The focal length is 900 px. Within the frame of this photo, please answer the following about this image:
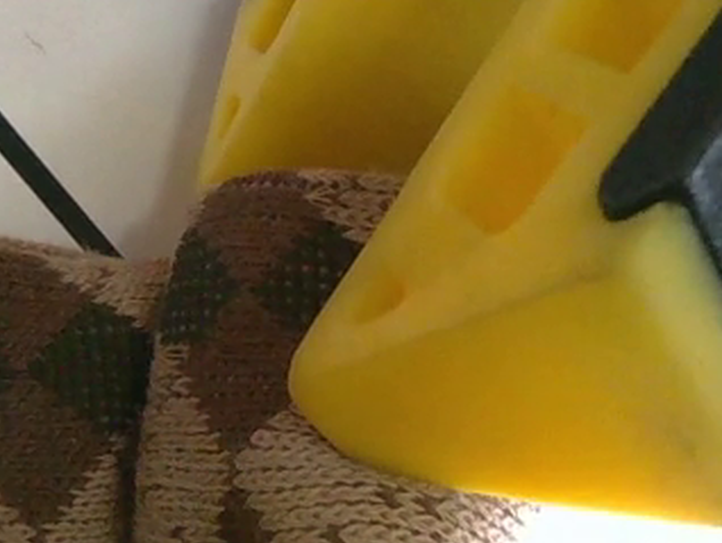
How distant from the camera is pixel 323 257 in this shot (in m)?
0.09

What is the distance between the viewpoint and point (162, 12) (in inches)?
5.42

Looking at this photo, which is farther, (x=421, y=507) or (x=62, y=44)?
(x=62, y=44)

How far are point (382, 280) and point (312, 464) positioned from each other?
0.066ft

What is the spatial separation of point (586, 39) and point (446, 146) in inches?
0.51

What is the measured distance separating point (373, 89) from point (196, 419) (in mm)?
49

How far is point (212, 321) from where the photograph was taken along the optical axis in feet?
0.30

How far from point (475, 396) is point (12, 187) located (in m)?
0.07

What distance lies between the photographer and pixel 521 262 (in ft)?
0.20

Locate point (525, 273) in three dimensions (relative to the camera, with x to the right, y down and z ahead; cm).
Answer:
(1.1, 0.0, 5.9)

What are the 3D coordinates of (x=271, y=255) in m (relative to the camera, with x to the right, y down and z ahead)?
(-0.009, -0.002, 0.090)

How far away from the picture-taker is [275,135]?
0.11 metres

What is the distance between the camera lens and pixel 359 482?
0.08m

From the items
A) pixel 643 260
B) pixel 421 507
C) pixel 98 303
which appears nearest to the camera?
pixel 643 260

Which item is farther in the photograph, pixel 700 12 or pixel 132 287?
pixel 132 287

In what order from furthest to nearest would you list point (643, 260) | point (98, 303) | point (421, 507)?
point (98, 303) → point (421, 507) → point (643, 260)

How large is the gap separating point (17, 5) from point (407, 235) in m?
0.08

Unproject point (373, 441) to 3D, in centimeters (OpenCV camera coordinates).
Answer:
(0.1, 1.5, 7.9)

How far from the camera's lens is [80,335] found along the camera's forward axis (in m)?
0.10

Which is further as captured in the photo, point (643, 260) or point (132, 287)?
point (132, 287)

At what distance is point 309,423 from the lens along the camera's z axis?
0.272ft

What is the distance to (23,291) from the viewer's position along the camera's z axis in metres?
0.10
